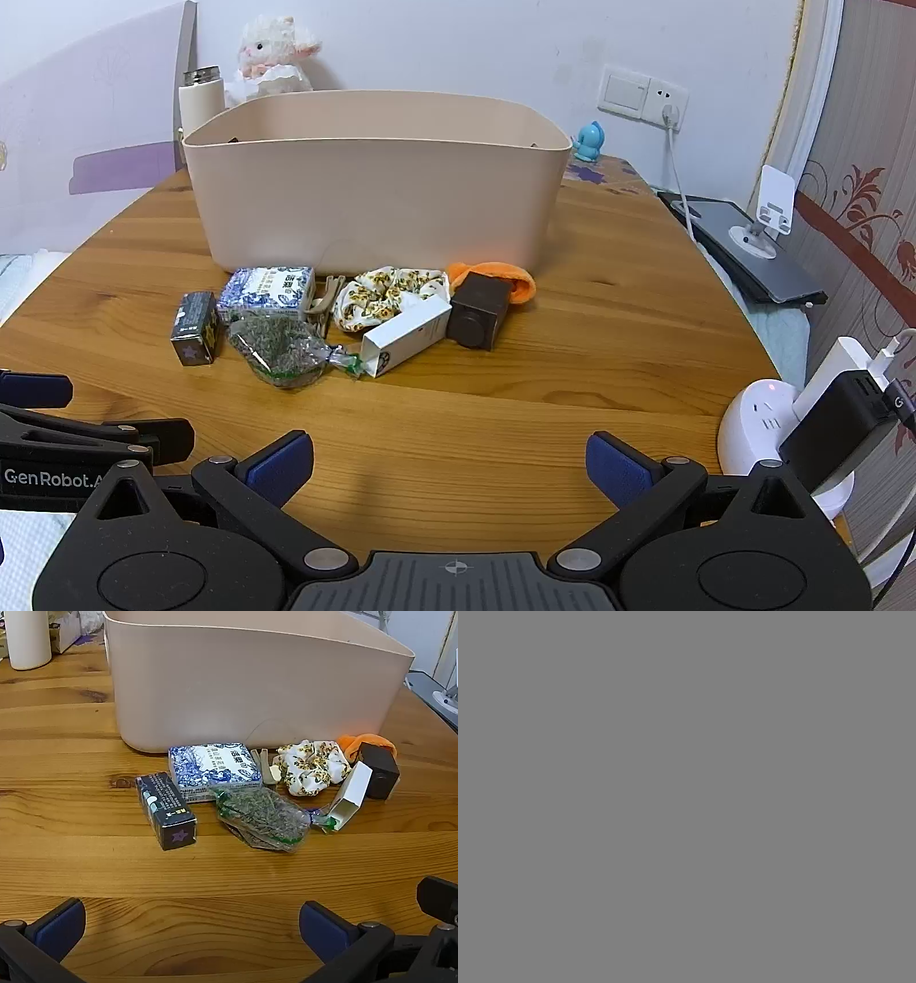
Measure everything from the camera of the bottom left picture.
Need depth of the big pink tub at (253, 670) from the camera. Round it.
25 cm
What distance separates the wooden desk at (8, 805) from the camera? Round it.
23 cm
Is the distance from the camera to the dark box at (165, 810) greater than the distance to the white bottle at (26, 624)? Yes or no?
no
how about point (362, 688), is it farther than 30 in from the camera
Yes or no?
no
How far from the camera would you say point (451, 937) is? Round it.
8 cm
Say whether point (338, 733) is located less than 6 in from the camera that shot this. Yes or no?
no
